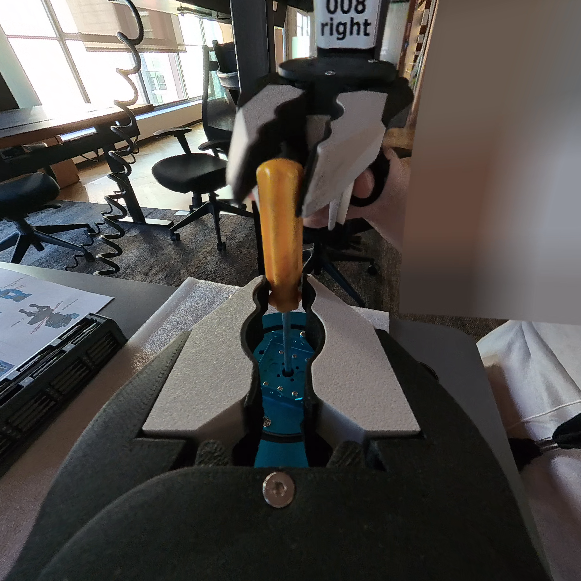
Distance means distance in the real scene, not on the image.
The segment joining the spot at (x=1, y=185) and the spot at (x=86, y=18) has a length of 3.37 m.
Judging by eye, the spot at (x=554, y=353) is 0.24 m from the camera.
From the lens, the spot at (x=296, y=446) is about 0.14 m away.
